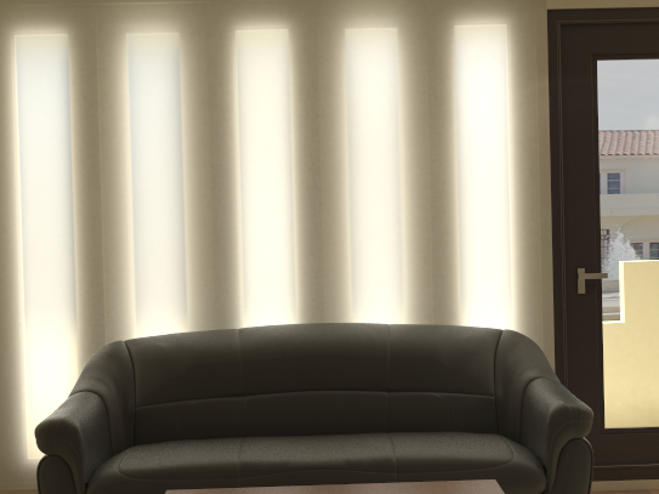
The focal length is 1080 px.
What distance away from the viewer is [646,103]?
5.51 m

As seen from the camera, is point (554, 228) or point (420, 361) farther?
point (554, 228)

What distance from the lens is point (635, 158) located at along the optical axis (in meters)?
5.52

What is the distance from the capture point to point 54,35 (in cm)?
539

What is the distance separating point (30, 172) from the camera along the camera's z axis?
5.41 metres

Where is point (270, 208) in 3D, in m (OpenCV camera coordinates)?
(-0.30, -0.20, 5.43)

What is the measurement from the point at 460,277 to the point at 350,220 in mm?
631

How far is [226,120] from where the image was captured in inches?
213

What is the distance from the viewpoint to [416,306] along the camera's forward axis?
546 centimetres

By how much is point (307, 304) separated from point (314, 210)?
474 millimetres

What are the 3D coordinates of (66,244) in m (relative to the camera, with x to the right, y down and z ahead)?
(-1.32, -0.01, 5.42)

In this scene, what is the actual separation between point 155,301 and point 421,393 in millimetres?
1427

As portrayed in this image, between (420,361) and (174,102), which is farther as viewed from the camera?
(174,102)

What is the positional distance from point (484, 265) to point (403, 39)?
121cm

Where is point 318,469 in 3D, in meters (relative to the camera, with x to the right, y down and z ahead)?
(-0.04, 0.91, 4.43)

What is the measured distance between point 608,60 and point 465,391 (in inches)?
73.8

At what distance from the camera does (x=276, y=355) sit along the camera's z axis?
199 inches

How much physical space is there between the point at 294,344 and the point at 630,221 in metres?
1.87

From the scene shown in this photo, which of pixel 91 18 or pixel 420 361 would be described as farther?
pixel 91 18

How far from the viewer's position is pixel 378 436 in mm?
4766

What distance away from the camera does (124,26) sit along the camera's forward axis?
539cm
